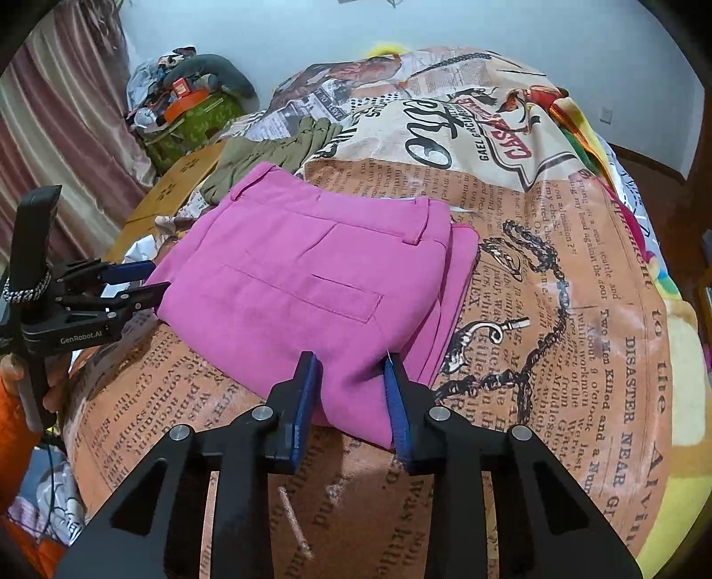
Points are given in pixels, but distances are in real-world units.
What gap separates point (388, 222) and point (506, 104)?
38.0 centimetres

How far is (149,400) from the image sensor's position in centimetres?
12.1

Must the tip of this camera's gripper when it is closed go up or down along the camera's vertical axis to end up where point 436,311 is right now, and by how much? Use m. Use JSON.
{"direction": "up", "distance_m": 0.028}

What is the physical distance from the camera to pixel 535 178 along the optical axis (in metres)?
0.24

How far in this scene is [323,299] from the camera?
0.14 m

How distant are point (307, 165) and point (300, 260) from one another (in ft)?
0.72

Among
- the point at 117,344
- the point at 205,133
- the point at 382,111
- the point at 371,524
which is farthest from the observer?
the point at 205,133

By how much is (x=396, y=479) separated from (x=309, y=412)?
0.05 meters

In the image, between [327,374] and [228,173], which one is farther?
[228,173]

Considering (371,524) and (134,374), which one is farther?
(134,374)

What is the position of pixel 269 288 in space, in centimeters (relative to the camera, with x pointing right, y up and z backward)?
(-4.4, 0.4, -15.2)

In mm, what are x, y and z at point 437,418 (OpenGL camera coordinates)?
(26, -36, -71)

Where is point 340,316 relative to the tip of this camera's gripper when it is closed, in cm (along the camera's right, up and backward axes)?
(-0.4, 2.7, -0.5)

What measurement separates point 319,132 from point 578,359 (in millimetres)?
475

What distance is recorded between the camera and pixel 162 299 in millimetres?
173

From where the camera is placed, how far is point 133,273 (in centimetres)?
20.6

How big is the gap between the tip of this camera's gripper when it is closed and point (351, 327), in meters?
0.02

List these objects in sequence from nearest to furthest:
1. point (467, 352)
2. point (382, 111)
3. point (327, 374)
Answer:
point (327, 374) → point (467, 352) → point (382, 111)

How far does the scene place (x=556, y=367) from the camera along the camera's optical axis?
0.468ft

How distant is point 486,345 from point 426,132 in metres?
0.28

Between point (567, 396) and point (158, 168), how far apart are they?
213.7 cm

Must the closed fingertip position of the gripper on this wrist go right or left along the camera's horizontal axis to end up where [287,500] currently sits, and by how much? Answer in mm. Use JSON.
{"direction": "left", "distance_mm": 25}

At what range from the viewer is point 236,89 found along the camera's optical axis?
1.23 metres

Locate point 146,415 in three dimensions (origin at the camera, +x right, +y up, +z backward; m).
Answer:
(-0.114, -0.068, -0.114)

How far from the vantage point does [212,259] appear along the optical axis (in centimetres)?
17.8

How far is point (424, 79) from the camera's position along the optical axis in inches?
18.06
